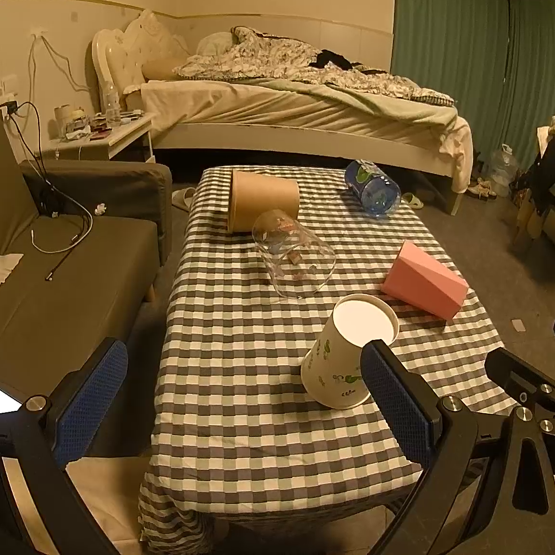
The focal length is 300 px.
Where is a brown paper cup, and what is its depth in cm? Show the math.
Pixel: (255, 194)
Edges: (229, 201), (298, 205)
Apparent span = sqrt((298 - 229)^2 + (205 - 201)^2) = 69 px
Physical span: about 8.9 cm
Depth = focal length * physical span / apparent span = 300 * 8.9 / 69 = 38.7 cm
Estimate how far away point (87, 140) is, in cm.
95.6
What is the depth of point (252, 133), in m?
1.394
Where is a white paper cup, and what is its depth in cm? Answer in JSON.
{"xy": [330, 371], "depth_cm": 20.4}
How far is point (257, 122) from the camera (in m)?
1.372
